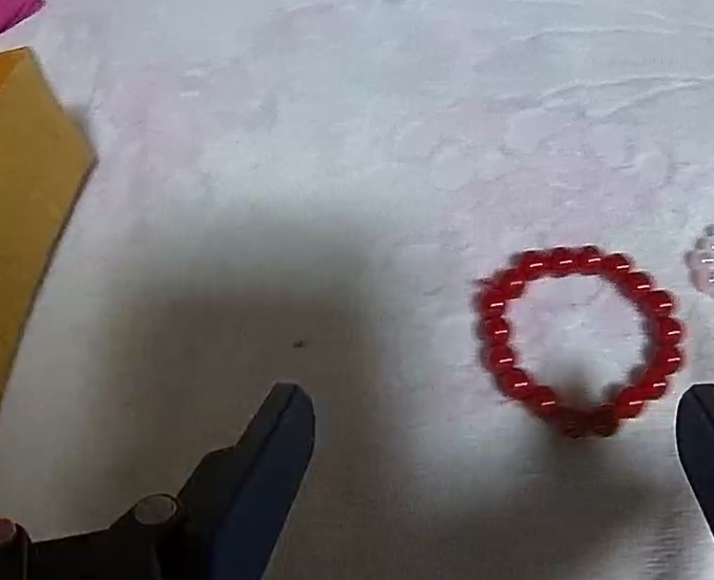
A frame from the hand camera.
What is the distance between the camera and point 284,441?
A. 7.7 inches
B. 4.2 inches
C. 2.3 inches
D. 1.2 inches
B
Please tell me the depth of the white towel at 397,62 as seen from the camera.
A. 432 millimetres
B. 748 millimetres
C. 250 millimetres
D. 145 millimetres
C
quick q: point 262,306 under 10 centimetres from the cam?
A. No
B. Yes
A
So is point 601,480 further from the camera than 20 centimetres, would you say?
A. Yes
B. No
B
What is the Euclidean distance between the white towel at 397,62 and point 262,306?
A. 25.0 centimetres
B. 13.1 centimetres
B
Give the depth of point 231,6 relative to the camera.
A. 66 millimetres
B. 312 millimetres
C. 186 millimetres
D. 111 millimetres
B
